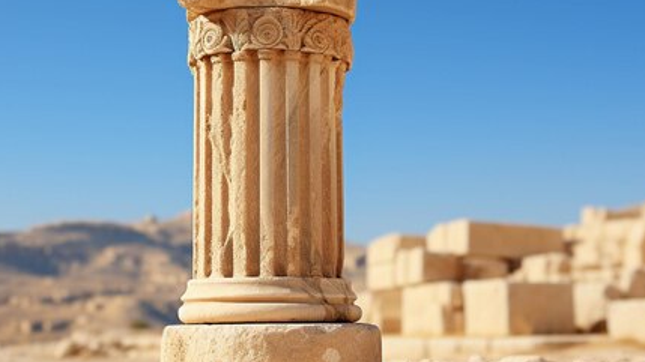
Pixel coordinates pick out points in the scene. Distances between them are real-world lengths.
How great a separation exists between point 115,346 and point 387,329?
23.6 feet

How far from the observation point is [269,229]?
6.51 meters

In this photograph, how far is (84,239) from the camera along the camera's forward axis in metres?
73.0

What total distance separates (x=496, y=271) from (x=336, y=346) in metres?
10.1

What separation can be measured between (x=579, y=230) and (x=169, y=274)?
45277 millimetres

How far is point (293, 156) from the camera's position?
21.5 ft

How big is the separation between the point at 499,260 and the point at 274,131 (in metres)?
10.3

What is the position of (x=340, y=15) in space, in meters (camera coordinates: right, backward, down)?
(0.12, -6.89, -1.13)

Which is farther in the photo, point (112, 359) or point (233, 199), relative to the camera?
point (112, 359)

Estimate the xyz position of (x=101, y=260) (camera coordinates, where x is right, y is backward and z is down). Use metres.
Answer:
(-14.56, -67.39, 5.24)

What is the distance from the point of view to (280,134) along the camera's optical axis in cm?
658

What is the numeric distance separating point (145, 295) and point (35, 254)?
1819cm

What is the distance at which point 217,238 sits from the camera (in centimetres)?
663

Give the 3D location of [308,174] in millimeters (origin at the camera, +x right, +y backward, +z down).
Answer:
(-88, -6626, -40)

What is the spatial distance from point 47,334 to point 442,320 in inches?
1075

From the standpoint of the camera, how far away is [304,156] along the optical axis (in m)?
6.62

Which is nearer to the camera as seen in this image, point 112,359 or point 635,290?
point 635,290

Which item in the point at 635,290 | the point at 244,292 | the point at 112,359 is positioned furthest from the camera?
the point at 112,359

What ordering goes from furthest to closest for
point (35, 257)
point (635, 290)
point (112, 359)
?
1. point (35, 257)
2. point (112, 359)
3. point (635, 290)

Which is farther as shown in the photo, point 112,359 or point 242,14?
point 112,359

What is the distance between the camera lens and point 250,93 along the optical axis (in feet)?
21.7

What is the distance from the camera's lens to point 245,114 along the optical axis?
21.6 feet

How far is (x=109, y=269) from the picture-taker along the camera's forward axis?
64.5 m
